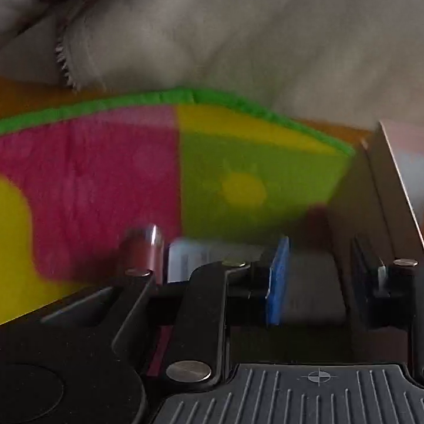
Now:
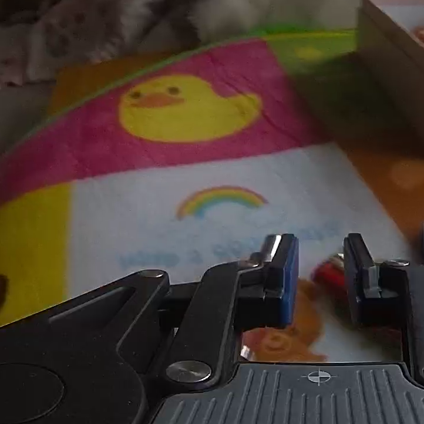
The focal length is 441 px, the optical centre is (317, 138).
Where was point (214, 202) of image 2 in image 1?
out of view
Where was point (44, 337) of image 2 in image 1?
on the gripper
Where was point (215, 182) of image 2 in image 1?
out of view
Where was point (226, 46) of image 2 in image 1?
[107, 120]
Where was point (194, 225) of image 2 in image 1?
out of view
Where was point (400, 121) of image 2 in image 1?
out of view
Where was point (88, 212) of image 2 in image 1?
out of view
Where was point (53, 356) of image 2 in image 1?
on the gripper
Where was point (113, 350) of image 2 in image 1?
on the gripper
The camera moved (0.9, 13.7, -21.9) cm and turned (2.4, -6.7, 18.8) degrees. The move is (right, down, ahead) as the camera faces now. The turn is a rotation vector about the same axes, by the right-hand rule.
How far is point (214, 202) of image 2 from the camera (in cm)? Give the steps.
Same point in image 1: out of view, so can't triangulate
Depth by eye: about 26.7 cm
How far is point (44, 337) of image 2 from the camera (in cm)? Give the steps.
Same point in image 1: it moves with the camera, so can't triangulate
Depth by eye: about 6.1 cm
